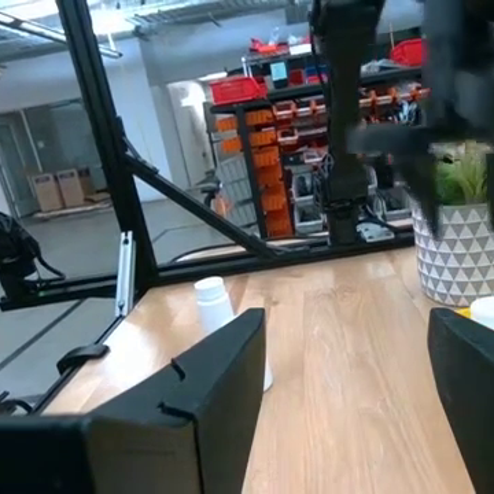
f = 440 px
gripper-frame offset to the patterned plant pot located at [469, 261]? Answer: 178 millimeters right; 136 millimeters down; 375 millimeters forward
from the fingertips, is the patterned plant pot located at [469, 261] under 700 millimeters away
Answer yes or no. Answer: Yes
